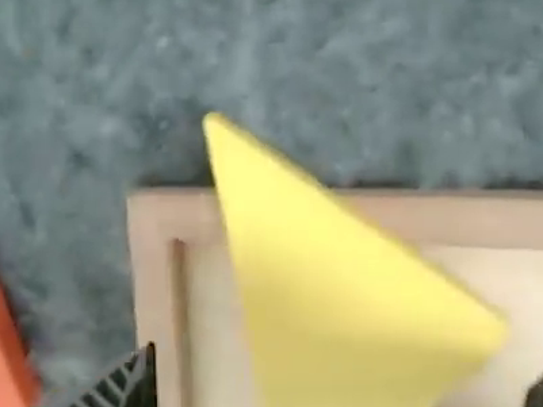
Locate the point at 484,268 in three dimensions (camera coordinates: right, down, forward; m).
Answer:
(0.043, 0.013, 0.128)

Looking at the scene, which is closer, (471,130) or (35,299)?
(471,130)

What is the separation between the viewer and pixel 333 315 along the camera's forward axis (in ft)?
0.389

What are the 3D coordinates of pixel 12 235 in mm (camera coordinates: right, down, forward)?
(-61, 8, 141)

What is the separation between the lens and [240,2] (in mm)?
120

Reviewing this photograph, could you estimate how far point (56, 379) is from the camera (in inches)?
5.99

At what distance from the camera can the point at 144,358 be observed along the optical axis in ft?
0.363

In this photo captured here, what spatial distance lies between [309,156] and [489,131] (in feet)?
0.112

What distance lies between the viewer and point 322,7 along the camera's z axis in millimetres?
118

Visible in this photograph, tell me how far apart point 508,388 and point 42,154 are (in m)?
0.115

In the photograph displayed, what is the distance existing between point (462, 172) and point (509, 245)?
1.7cm

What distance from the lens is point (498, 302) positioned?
131 millimetres

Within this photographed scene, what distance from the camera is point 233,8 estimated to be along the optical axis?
0.120m

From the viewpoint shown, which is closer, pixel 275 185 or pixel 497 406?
pixel 275 185

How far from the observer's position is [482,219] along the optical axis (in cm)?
12.3

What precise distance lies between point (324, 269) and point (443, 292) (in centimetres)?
2.2

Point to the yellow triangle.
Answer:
(331, 326)
